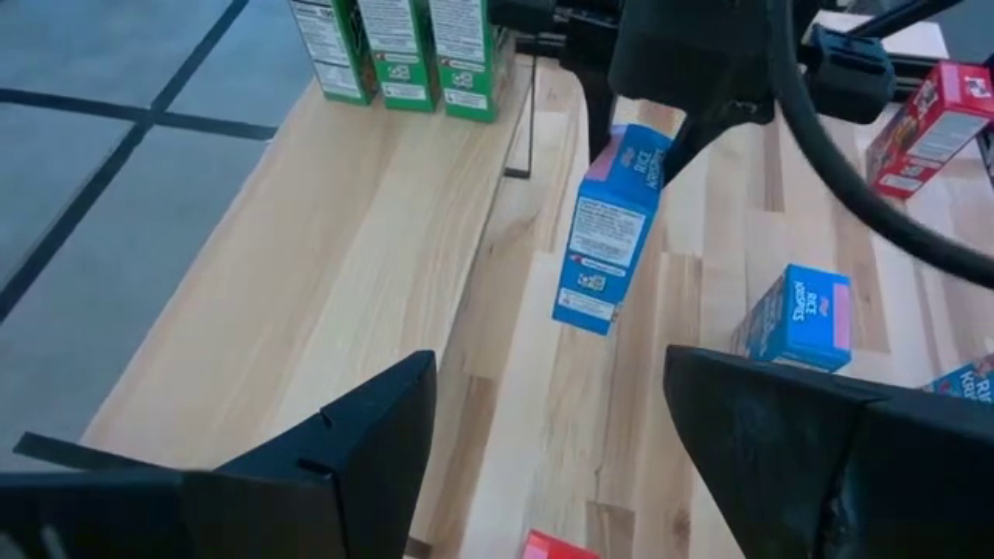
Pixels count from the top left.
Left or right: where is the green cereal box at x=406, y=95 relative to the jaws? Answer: Left
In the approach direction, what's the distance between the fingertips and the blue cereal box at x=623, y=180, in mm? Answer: About 180 millimetres
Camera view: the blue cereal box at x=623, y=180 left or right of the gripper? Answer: Right
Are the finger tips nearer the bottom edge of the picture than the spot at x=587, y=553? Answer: No
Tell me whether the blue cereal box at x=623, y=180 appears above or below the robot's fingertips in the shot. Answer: Above
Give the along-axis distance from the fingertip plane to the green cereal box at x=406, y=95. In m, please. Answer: About 0.351 metres
